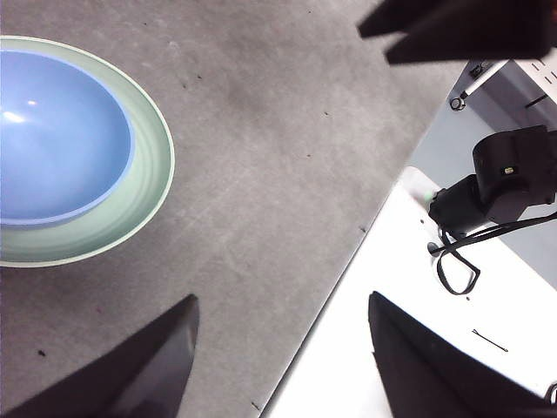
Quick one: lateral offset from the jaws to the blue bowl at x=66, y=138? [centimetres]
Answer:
Maybe 17.0 centimetres to the left.
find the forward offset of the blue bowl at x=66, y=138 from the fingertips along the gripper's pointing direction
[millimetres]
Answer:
That'd be 203 millimetres.
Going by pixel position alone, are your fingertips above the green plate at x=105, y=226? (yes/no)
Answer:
No.
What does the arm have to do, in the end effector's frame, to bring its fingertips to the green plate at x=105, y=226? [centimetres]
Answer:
Go 13.0 centimetres to the left, 4.0 centimetres down and 15.7 centimetres forward.
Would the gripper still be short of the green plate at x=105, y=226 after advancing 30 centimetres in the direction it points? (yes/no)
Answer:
No.
